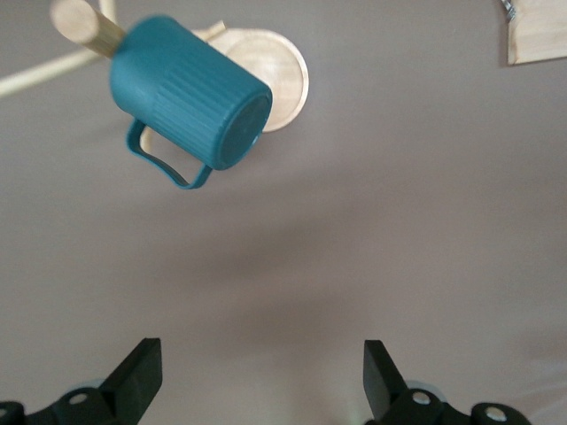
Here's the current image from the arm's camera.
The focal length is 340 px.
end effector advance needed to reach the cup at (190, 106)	8.2 centimeters.
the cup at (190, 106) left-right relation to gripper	Left.
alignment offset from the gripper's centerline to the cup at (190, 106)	Left by 5.5 centimeters / up by 13.1 centimeters.
